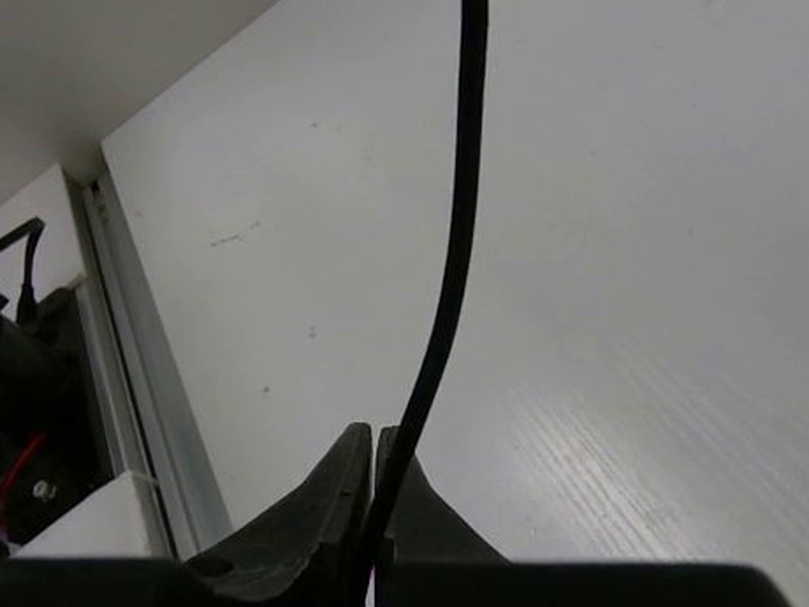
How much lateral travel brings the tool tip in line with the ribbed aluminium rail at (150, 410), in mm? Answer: 148mm left
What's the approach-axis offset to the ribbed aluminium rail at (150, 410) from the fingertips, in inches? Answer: 6.3in
